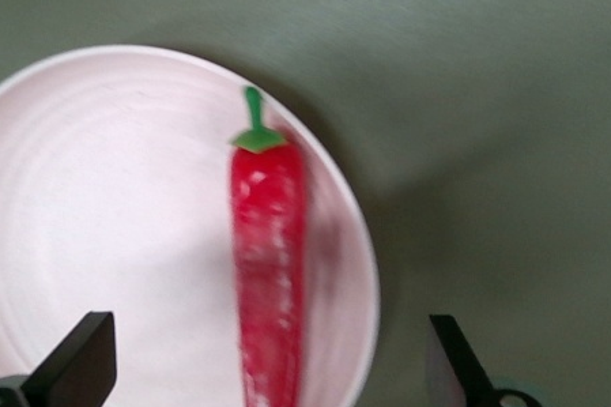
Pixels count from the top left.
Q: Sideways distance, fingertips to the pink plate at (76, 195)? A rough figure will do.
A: Left by 9cm.
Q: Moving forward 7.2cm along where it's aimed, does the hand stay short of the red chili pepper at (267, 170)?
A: Nope.
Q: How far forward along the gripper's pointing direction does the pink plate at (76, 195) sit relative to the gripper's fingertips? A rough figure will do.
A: 8cm.
